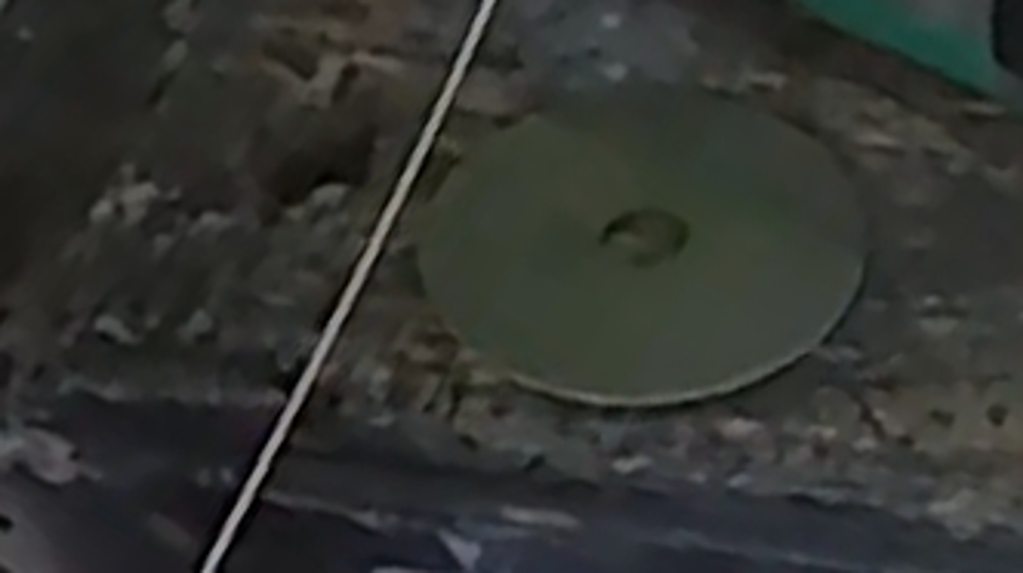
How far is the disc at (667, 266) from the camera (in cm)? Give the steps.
Endpoints: (415, 246), (865, 246)
True size ≈ 8.7 cm
Size in the image = 865 - 415 = 450 px
Focal length ≈ 2240 px
Depth = focal length × true size / size in the image = 2240 × 8.7 / 450 = 43.3 cm
